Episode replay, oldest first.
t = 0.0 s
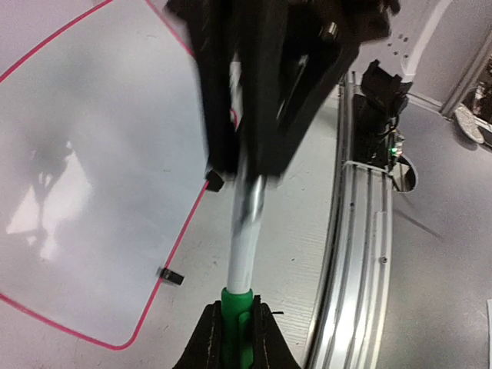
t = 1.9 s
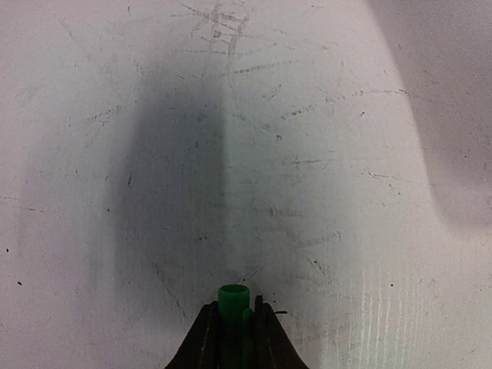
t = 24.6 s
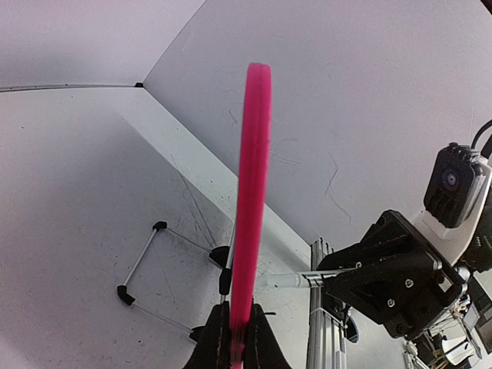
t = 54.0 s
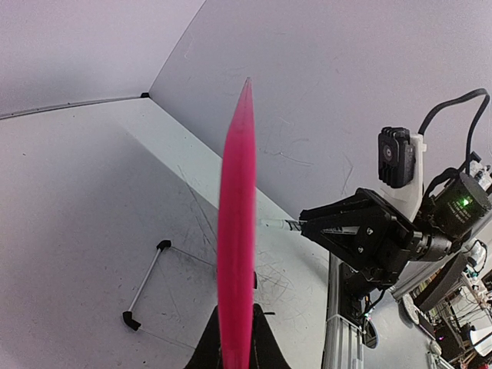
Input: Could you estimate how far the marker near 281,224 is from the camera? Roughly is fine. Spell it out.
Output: Twenty-four centimetres.
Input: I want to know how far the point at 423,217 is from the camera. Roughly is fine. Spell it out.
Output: Twenty-five centimetres.
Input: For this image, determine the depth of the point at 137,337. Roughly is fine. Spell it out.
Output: Twenty-five centimetres.
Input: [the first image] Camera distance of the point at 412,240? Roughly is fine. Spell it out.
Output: Thirty-six centimetres.
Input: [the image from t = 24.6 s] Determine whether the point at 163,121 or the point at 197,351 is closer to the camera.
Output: The point at 197,351.
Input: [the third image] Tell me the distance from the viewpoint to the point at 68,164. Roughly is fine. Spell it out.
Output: Thirty-three centimetres.
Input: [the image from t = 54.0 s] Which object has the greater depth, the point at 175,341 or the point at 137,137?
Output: The point at 137,137.
